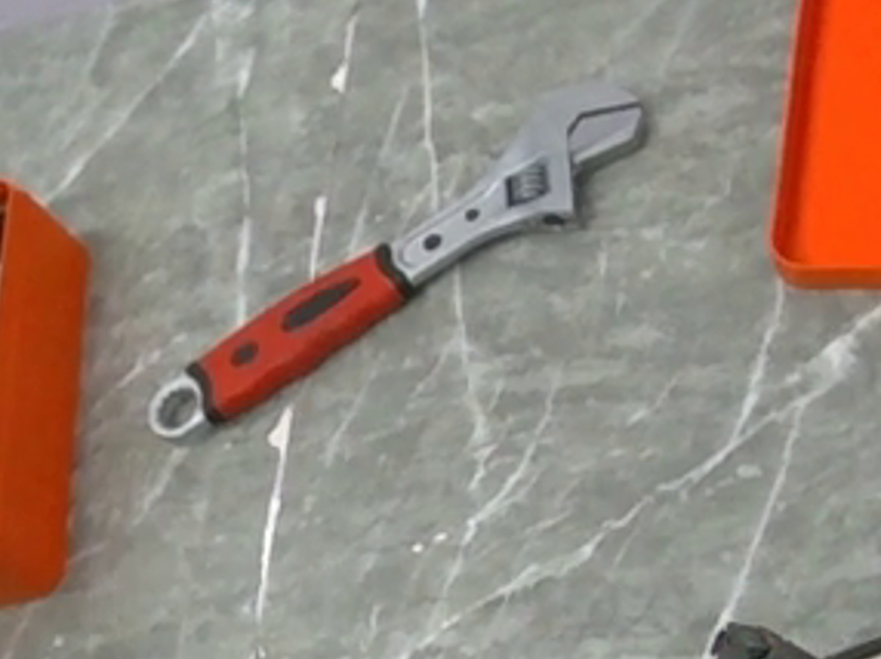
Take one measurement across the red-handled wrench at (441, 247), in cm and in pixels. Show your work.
Physical size ≈ 24.7 cm
Endpoints: (185, 440), (636, 101)
Apparent size = √((636 − 185)² + (440 − 101)²) = 564 px
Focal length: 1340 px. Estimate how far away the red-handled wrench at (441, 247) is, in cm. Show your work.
Distance = focal length × physical size ÷ apparent size = 1340 × 24.7 ÷ 564 = 58.7 cm
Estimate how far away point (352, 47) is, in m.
0.67
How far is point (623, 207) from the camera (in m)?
0.56
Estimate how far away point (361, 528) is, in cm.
55.4
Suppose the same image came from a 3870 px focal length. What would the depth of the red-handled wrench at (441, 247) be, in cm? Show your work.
Distance = focal length × physical size ÷ apparent size = 3870 × 24.7 ÷ 564 = 169.5 cm
